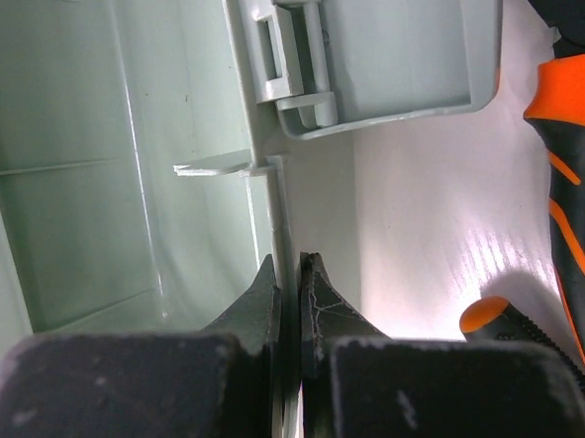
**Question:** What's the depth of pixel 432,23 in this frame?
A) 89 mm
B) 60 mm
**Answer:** A) 89 mm

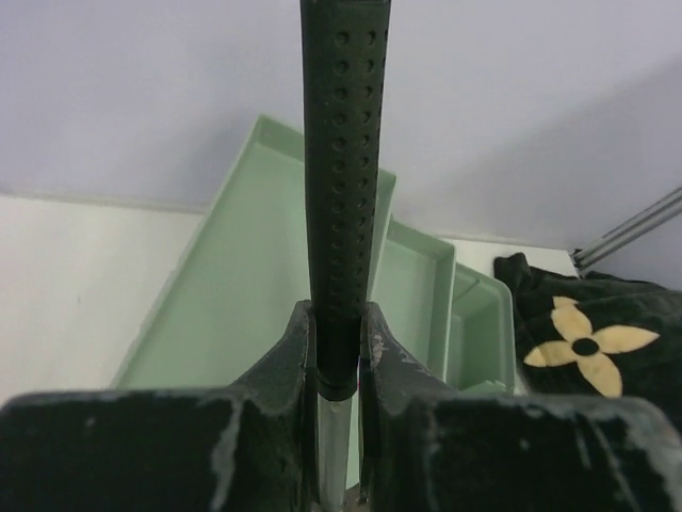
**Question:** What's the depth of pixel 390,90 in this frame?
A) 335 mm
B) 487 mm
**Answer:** B) 487 mm

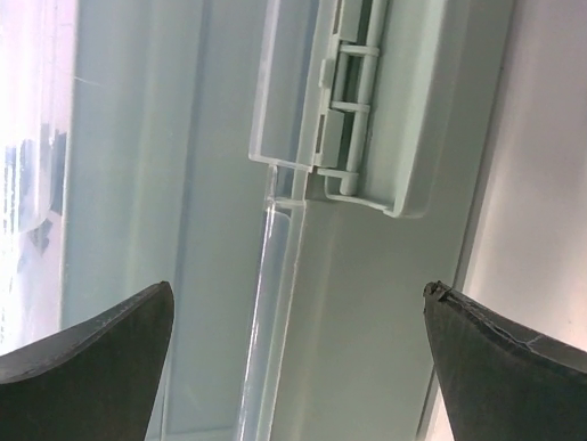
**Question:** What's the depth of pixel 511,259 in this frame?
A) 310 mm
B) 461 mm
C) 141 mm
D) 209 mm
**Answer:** D) 209 mm

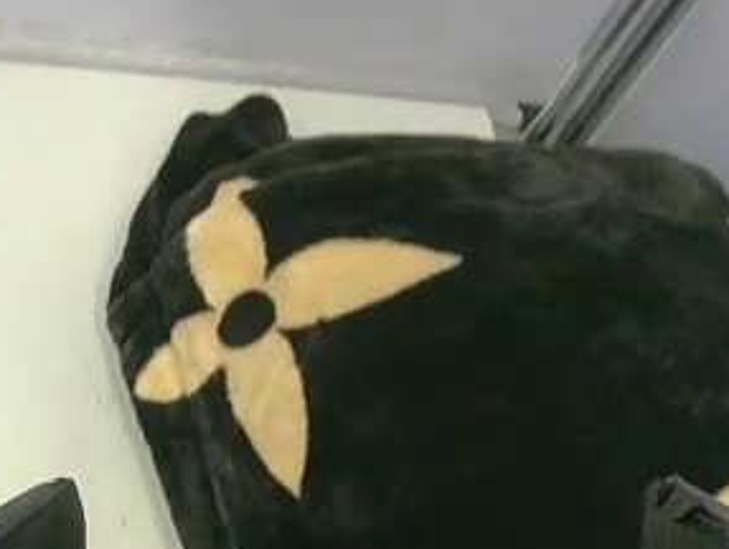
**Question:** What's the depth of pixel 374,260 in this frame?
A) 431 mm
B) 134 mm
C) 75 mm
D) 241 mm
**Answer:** A) 431 mm

